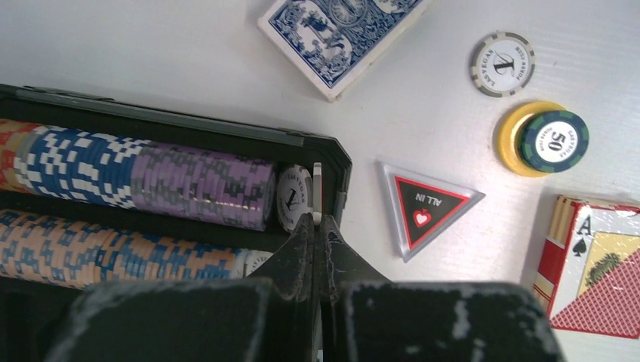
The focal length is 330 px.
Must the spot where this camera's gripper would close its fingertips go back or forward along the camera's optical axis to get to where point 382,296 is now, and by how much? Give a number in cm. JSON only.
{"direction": "back", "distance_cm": 11.7}

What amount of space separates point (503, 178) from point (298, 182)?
0.474ft

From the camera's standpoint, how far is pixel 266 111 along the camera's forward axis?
220 millimetres

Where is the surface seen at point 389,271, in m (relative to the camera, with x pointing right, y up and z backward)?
(0.049, -0.065, -0.237)

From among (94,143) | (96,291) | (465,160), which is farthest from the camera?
(465,160)

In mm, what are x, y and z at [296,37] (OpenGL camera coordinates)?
(-15, 87, -194)

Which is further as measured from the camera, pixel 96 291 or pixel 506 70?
pixel 506 70

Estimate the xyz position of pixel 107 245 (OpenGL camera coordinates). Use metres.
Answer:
(-0.115, -0.034, -0.173)

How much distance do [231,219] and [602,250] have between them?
0.234m

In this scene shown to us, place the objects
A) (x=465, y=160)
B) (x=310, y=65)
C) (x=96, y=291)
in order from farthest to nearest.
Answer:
(x=465, y=160) → (x=310, y=65) → (x=96, y=291)

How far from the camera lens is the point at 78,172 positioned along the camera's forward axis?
0.161m

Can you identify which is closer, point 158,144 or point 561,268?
point 158,144

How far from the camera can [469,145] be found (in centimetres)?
21.9

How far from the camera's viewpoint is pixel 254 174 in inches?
6.49

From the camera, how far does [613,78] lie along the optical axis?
208 millimetres

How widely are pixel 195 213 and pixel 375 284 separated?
0.151 m

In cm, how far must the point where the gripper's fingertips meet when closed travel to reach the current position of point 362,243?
9.4

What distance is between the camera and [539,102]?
209 millimetres

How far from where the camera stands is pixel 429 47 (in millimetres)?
209

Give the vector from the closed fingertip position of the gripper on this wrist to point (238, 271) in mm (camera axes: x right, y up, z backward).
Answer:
(-44, -31, -27)

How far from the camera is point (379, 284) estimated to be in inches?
1.32

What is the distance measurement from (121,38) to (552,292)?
0.335 m

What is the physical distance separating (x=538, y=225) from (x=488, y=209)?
0.124 ft

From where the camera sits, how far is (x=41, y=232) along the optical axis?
17.4cm

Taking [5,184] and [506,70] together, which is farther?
[506,70]

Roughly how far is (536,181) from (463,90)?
82mm

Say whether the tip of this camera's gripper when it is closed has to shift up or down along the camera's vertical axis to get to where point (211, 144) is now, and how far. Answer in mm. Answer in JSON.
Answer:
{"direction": "up", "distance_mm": 38}
